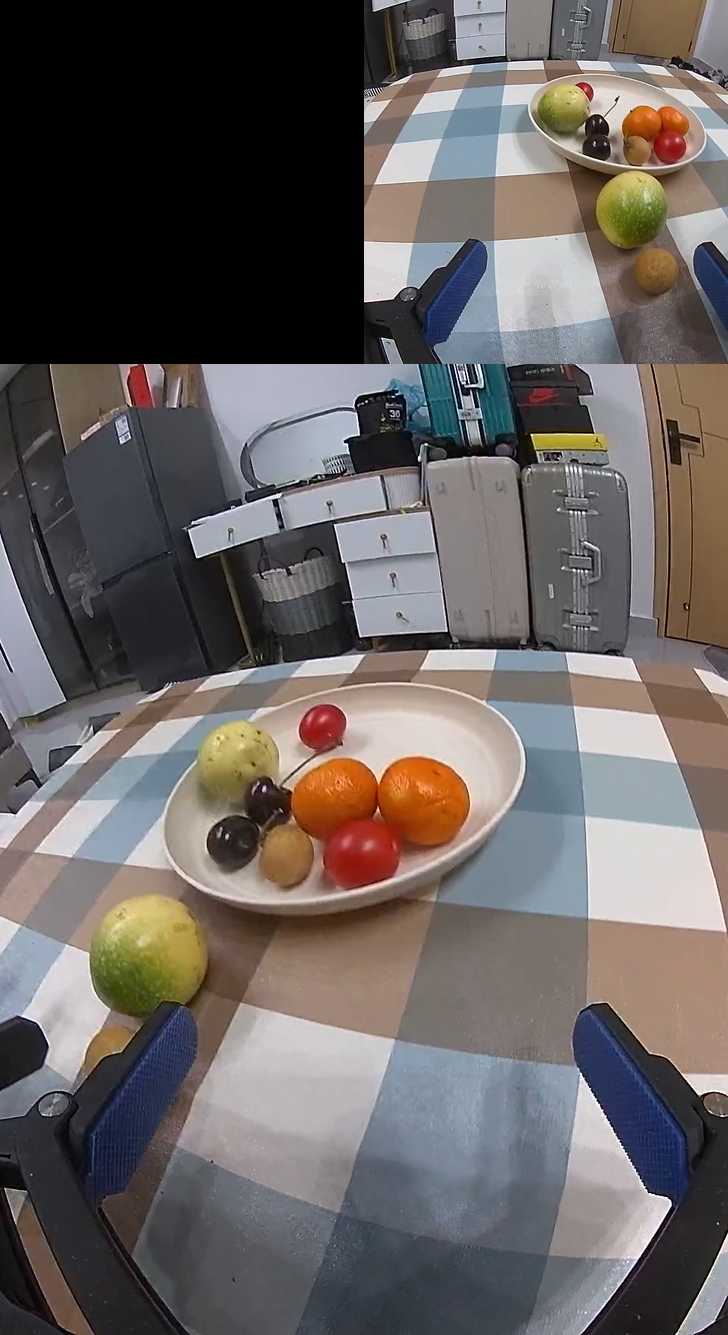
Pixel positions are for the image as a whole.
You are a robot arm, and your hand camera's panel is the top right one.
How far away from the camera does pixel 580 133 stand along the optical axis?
0.968 feet

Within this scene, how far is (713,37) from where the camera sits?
6.895ft

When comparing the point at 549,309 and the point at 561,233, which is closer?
the point at 549,309

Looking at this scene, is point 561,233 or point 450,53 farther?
point 450,53

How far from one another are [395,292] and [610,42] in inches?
118.85

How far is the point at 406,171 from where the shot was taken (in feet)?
0.83

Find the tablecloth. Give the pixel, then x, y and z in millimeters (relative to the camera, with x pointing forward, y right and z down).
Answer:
(395, 199), at (225, -160, 20)

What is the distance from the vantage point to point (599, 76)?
370 mm

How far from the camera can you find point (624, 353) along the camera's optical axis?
0.13 meters

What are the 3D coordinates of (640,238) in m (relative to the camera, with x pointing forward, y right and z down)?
(0.162, 0.065, 0.041)

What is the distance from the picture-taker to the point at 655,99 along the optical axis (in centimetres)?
34.9

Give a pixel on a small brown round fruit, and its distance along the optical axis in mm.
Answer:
(656, 271), 147 mm

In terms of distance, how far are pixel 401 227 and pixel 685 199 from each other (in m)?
0.28

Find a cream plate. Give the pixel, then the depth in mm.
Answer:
(693,126), 284 mm

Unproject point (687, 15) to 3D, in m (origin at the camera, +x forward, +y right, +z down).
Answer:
(2.167, 1.652, -2.063)

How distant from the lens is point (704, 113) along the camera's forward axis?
368 millimetres

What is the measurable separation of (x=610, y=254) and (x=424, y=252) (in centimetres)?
15.5

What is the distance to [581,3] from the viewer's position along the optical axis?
1497mm

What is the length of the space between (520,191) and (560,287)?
100 mm

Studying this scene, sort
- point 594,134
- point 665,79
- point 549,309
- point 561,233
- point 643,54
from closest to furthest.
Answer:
point 549,309
point 561,233
point 594,134
point 665,79
point 643,54

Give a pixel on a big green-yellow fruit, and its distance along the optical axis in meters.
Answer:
(632, 208), 0.160 meters
